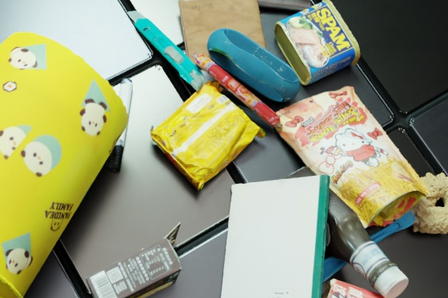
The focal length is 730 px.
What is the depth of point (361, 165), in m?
0.94
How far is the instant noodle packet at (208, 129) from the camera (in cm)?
98.5
